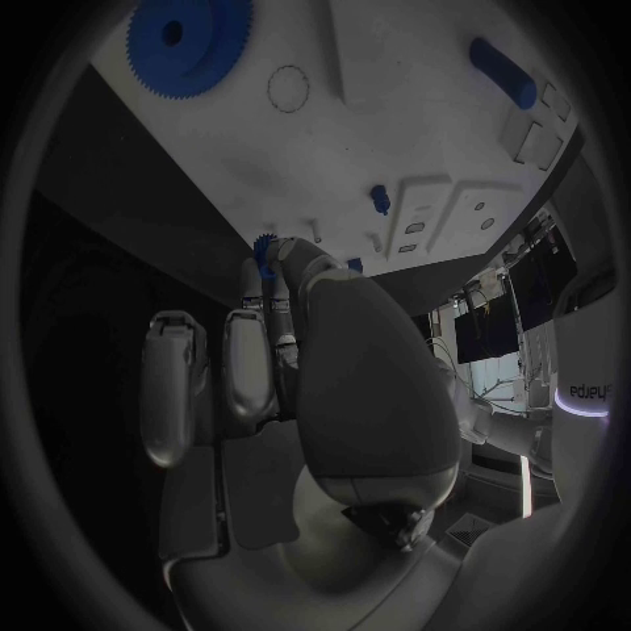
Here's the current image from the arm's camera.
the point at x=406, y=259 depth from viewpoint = 25 cm
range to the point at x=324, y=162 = 11 cm
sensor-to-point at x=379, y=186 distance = 13 cm
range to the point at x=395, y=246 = 20 cm
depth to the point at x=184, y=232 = 14 cm
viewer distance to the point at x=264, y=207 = 14 cm
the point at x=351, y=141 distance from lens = 10 cm
